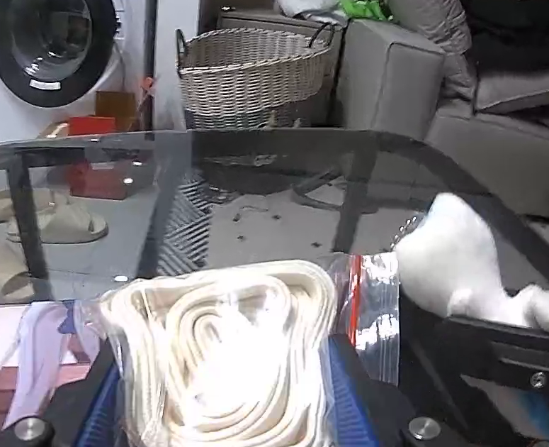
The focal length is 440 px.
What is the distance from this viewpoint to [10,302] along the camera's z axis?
10.05 inches

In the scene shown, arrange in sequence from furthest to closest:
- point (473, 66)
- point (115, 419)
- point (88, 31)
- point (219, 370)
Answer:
1. point (473, 66)
2. point (88, 31)
3. point (219, 370)
4. point (115, 419)

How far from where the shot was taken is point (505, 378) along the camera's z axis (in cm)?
10.9

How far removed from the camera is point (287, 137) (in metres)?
0.575

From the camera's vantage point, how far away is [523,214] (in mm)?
1428

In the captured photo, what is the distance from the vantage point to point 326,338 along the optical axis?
11.7 cm

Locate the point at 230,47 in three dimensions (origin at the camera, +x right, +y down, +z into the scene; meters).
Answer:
(-0.133, -0.569, 1.324)

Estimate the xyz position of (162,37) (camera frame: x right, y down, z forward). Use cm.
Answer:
(-33.2, -57.3, 121.9)

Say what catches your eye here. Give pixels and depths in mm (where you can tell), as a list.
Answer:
- washing machine (62, 21): 1164 mm
- plush (466, 264): 131 mm
- wicker basket (253, 72): 1047 mm
- glass table (18, 215)

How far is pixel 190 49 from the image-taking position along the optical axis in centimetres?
116.1

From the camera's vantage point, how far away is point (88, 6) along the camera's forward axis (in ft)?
3.374

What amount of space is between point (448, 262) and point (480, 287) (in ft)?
0.045

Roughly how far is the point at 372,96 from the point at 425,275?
3.801 feet

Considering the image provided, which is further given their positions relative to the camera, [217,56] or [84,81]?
[217,56]

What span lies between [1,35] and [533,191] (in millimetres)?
1846

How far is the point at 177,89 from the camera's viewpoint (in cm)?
132.5

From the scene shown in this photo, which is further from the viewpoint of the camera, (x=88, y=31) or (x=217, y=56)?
(x=217, y=56)

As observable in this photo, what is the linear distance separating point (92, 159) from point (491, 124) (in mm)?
1170
